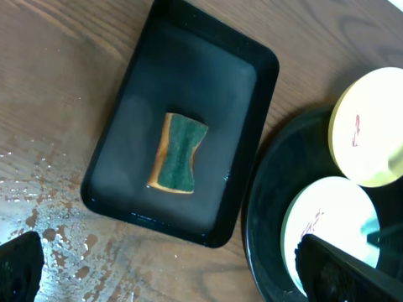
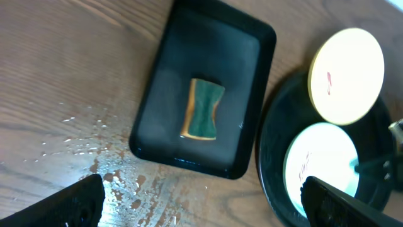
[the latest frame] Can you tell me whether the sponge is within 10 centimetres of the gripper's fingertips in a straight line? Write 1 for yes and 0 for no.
0
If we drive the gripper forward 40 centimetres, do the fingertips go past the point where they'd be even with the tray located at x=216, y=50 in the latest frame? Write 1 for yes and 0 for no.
1
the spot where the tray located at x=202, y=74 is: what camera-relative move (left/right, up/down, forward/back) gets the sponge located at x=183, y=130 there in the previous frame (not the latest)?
2.9 centimetres right, 8.1 centimetres up, 4.6 centimetres forward
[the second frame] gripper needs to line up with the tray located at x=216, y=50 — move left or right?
right
